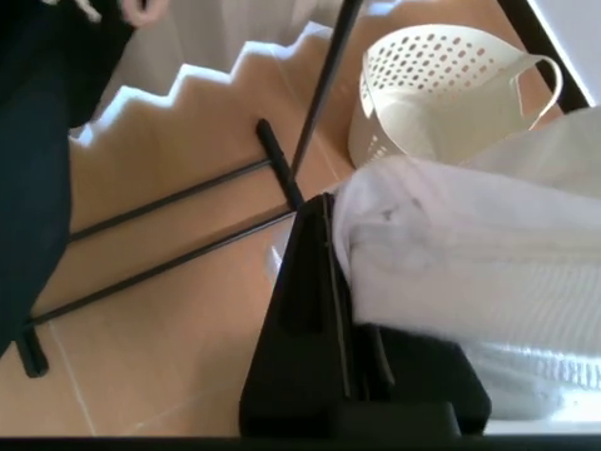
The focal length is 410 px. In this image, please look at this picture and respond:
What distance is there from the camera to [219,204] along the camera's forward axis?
1.095m

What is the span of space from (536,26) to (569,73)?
0.584 feet

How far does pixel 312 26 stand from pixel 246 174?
0.509 metres

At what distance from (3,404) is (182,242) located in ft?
1.766

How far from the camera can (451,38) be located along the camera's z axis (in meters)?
0.976

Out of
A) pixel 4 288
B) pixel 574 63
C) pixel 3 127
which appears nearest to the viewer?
pixel 3 127

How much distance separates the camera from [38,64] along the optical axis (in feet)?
1.032

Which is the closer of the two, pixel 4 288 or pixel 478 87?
pixel 4 288

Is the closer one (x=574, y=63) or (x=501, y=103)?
(x=501, y=103)

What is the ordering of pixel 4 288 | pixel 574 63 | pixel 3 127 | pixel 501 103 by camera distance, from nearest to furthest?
pixel 3 127, pixel 4 288, pixel 501 103, pixel 574 63

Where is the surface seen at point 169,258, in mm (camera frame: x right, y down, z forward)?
(-335, 85, 1052)

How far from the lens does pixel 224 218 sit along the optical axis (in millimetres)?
1090

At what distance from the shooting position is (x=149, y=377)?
0.991 metres

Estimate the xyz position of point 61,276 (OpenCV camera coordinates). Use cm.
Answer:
(-58.8, 12.5, 101.2)

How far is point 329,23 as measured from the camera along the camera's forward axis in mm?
1230

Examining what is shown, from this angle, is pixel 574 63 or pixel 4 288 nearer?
pixel 4 288

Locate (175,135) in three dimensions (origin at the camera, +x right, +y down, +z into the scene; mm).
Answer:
(-339, -243, 1115)

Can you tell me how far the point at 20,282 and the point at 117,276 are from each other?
2.235 ft

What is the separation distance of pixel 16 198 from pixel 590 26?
1402 millimetres

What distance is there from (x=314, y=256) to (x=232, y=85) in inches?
45.89

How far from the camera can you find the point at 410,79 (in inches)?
44.52

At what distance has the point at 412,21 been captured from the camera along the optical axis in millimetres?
1289

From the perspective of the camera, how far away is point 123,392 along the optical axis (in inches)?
38.39
